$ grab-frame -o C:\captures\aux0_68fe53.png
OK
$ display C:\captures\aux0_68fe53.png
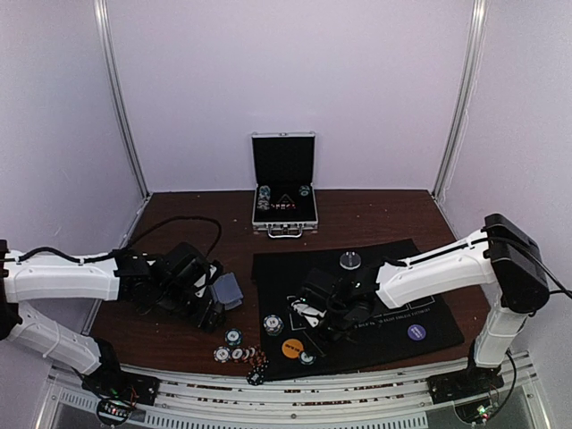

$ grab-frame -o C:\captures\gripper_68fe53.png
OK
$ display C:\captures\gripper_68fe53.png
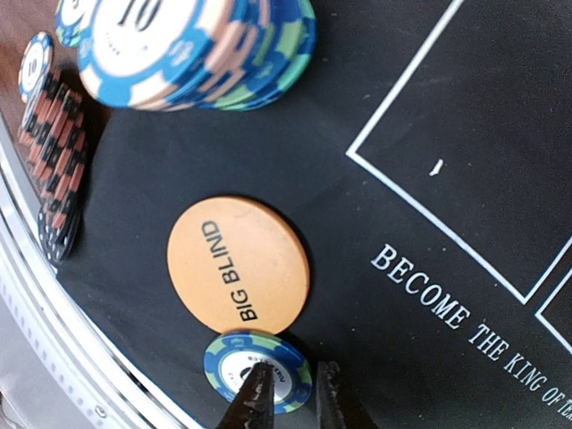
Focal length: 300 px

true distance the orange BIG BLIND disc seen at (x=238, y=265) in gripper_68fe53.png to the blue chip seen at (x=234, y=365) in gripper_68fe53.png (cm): 3.7
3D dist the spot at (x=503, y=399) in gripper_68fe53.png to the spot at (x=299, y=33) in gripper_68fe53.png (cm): 13.1
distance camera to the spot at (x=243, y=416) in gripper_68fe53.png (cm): 6.1
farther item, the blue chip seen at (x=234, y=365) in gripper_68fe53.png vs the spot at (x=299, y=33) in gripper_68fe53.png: blue chip seen at (x=234, y=365) in gripper_68fe53.png
